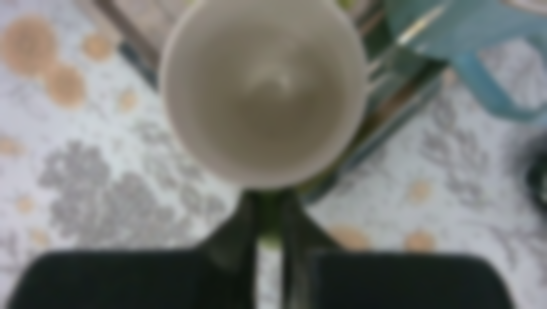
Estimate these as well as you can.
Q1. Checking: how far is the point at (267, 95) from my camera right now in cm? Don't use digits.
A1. Sixteen centimetres.

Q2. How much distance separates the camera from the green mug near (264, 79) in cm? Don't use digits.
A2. Sixteen centimetres.

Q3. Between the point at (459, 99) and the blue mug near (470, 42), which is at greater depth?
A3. The point at (459, 99).

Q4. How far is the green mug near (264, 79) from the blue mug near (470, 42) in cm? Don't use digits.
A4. Ten centimetres.

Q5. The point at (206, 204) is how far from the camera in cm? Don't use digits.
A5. Twenty-three centimetres.

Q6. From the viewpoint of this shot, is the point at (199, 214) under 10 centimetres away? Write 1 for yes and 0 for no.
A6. 0

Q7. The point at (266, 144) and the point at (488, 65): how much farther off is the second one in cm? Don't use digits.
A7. Six centimetres.

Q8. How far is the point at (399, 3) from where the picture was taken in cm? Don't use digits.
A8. Sixteen centimetres.

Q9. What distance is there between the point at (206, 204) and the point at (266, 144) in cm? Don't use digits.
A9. Ten centimetres.

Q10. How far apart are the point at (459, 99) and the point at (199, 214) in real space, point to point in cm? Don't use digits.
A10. Twenty centimetres.

